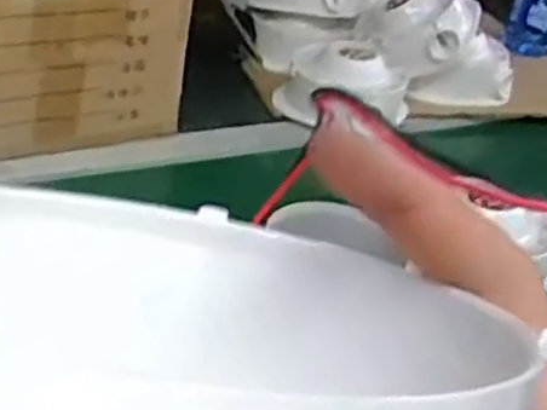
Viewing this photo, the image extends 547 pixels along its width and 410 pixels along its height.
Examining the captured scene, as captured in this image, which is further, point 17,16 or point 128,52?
point 128,52

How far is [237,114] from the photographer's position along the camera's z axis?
98.3 centimetres

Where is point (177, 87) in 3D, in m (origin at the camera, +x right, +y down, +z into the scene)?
(-0.096, -0.117, 0.854)

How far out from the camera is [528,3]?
1216mm

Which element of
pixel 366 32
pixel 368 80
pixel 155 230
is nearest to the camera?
pixel 155 230

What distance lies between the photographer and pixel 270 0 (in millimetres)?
1056

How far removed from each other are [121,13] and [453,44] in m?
0.398

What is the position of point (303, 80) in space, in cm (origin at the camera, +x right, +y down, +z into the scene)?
(3.0, -13.4, 93.8)

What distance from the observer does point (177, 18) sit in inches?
31.75

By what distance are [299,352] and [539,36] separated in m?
1.121

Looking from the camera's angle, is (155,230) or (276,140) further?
(276,140)

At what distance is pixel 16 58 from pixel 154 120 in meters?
0.168

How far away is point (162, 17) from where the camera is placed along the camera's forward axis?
0.791 m

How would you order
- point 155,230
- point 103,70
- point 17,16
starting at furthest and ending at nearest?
point 103,70 > point 17,16 > point 155,230

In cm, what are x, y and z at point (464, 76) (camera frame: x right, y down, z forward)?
(21.4, -14.7, 103.0)

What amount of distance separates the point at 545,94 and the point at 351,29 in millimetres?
364

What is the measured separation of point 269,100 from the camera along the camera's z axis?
0.976m

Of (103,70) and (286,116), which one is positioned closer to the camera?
(103,70)

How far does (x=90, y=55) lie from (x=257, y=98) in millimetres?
259

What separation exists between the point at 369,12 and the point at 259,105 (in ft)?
0.592

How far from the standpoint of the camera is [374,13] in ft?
3.384

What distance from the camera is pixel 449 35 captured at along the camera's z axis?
0.987 metres

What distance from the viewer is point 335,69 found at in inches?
36.64
